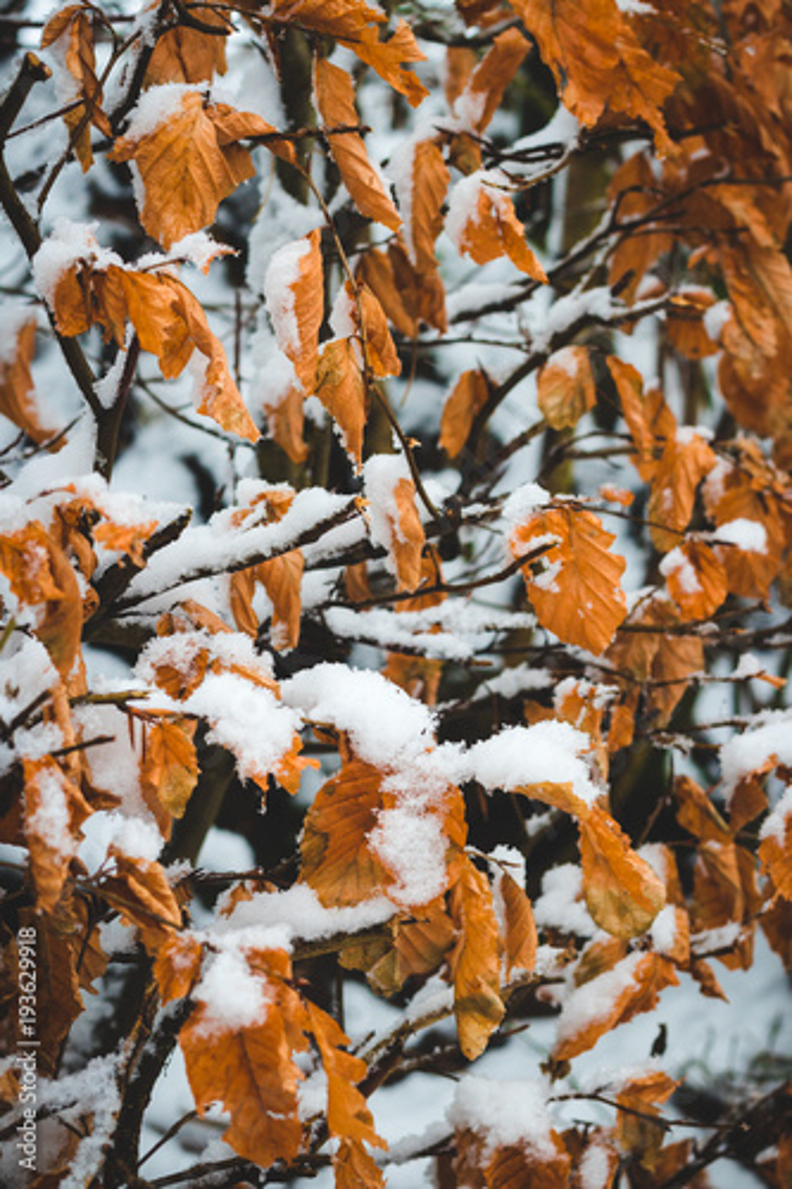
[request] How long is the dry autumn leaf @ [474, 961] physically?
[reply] Somewhere around 7 cm.
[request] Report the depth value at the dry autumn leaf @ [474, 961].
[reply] Close to 46 cm.
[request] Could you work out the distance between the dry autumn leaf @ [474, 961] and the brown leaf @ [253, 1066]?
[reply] That's roughly 9 cm.
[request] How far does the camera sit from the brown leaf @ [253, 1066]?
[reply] That's 40 cm.
